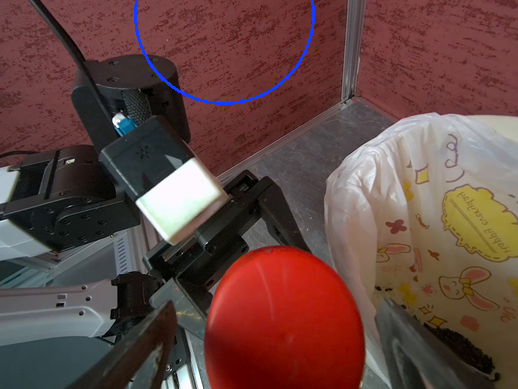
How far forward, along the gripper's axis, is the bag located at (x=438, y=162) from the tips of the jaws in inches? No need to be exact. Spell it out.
Seven inches.
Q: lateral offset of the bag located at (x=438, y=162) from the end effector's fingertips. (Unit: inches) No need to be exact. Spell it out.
Right seven inches.
